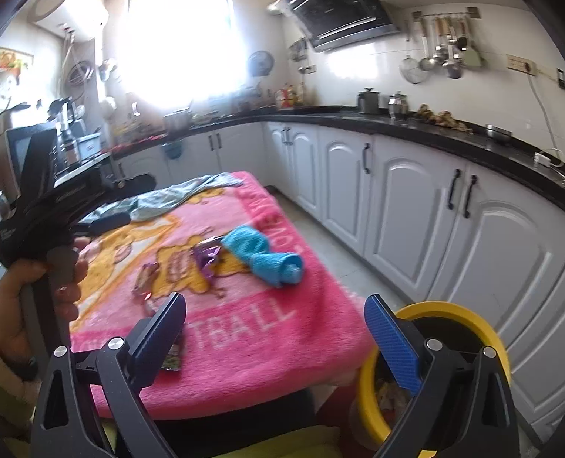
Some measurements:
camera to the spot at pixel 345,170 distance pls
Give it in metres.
1.001 metres
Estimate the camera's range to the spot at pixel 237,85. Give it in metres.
1.939 metres
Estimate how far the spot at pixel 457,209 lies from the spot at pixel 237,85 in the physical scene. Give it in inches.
87.0 inches
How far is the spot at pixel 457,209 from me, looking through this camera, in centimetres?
51.8 centimetres
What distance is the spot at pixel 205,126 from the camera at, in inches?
62.2 inches
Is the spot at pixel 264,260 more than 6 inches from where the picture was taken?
yes
